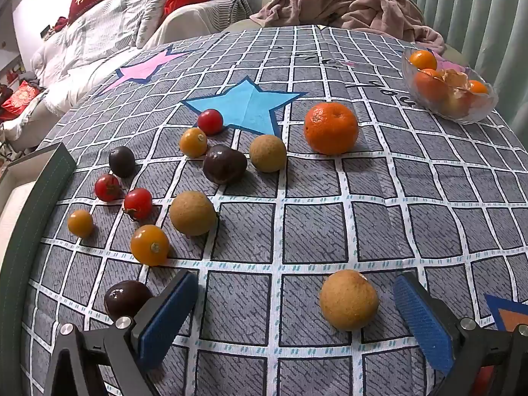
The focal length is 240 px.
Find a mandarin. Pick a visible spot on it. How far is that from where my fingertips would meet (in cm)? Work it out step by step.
Where the fingertips would meet: at (294, 267), depth: about 13.1 cm
Mandarin: at (331, 127), depth: about 14.7 cm
Forward = object depth - fingertip depth = 14.7 - 13.1 = 1.6 cm
Right of the fingertips: about 2.4 cm
Down from the fingertips: about -8.6 cm
Straight-line distance = sqrt(forward^2 + right^2 + down^2) = sqrt(1.6^2 + 2.4^2 + (-8.6)^2) = 9.1 cm
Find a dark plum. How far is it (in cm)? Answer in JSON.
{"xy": [126, 298], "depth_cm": 8.5}
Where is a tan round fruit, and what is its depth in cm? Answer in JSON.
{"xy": [348, 300], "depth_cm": 8.7}
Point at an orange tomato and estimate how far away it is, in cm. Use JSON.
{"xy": [150, 245], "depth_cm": 10.6}
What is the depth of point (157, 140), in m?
0.18
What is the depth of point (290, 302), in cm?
10.7
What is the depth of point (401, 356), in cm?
8.8
